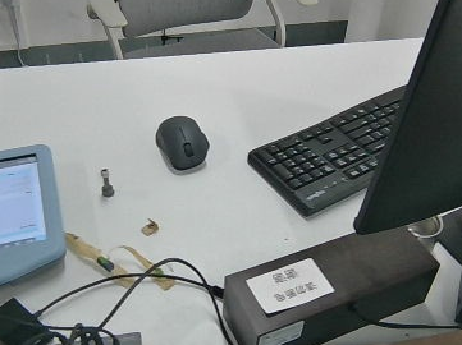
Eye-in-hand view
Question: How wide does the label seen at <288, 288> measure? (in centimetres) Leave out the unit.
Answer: 4.4

